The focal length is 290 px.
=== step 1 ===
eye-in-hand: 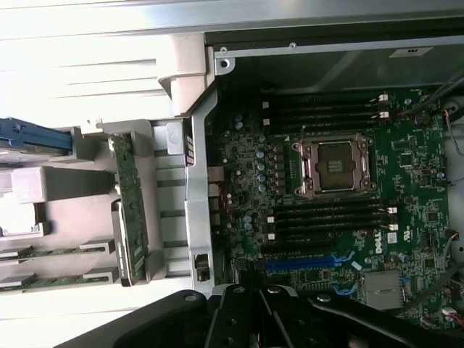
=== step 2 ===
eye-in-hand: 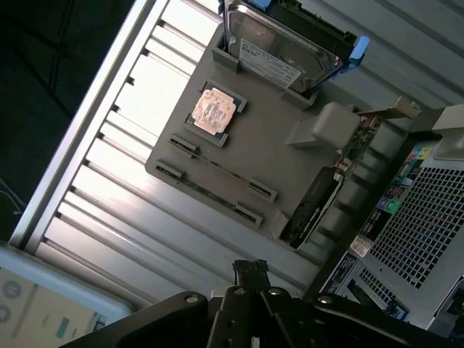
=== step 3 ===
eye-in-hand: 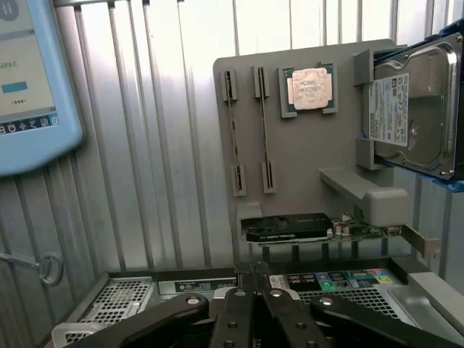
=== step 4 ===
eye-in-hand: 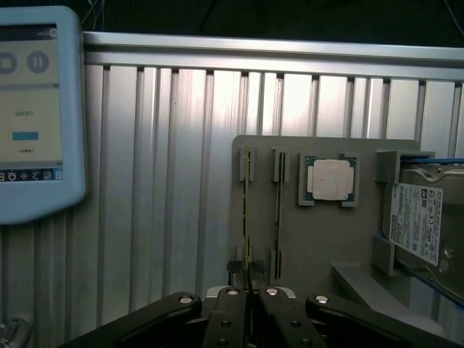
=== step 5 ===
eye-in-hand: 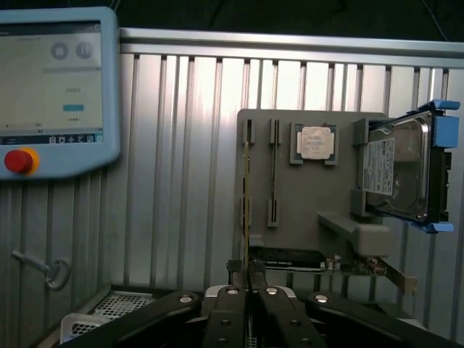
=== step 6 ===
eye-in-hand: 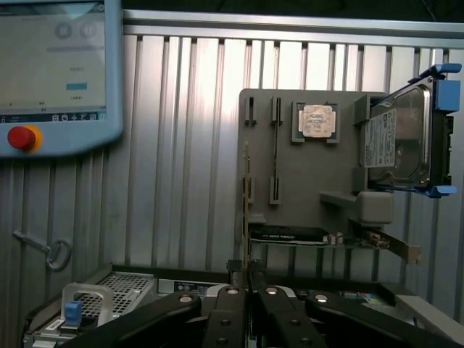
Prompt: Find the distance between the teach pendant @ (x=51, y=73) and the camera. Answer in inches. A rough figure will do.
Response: 15 inches

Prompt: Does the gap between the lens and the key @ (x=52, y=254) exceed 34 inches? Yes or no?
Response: no

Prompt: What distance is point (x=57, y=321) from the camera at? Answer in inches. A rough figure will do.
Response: 11 inches

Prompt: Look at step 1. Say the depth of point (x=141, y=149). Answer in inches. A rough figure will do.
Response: 14 inches

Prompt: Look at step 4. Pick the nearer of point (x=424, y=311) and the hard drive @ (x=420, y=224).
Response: the hard drive @ (x=420, y=224)

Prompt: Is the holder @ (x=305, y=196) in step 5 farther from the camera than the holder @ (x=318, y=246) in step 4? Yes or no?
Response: yes

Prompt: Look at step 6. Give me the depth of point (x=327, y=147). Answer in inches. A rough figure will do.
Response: 16 inches

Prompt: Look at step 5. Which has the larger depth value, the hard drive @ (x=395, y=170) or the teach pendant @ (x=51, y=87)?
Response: the teach pendant

